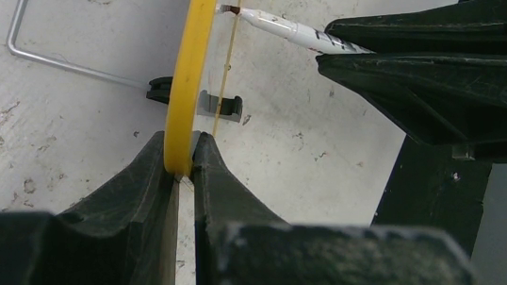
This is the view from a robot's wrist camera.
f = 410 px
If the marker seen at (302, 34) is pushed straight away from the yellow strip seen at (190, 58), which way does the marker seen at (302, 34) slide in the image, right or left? right
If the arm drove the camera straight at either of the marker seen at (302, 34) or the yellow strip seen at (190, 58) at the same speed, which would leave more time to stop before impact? the marker
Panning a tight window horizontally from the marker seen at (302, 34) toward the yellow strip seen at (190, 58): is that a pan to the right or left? left
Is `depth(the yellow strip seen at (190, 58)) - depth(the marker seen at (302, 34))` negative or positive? negative
